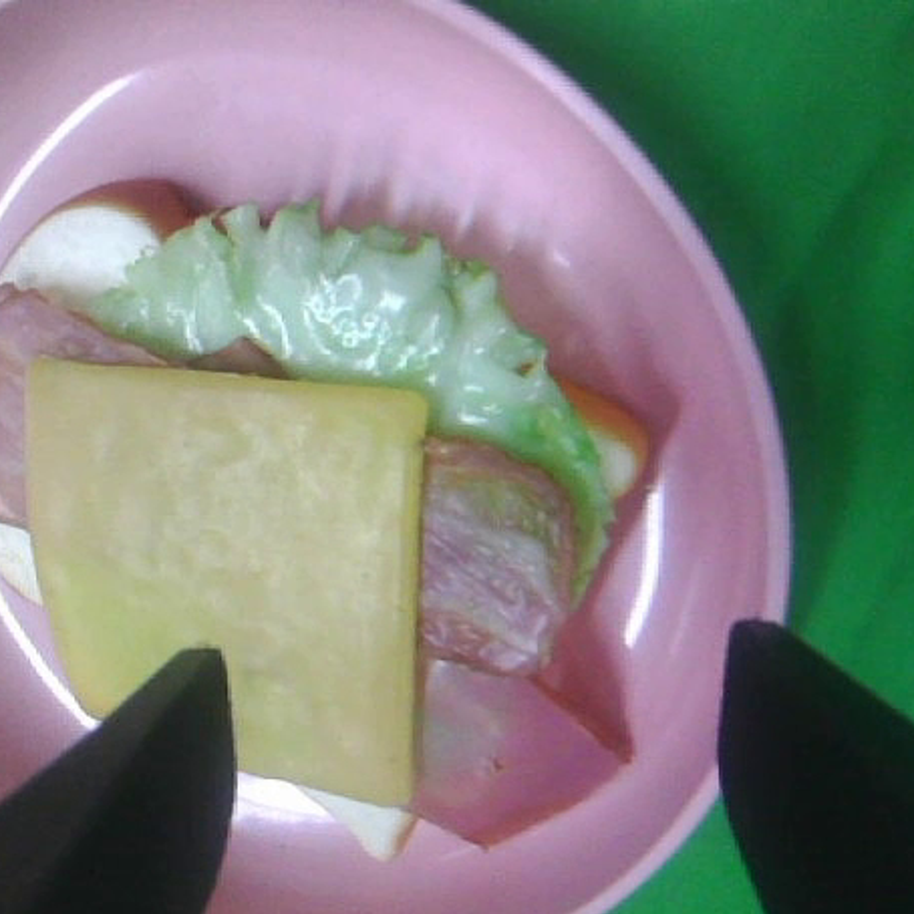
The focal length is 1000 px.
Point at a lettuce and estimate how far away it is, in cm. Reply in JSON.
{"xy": [351, 307], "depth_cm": 18.3}
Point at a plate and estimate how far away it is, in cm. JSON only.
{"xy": [405, 111], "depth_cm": 18.8}
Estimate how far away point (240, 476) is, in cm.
19.4
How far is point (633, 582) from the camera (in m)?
0.20
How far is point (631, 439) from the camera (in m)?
0.19
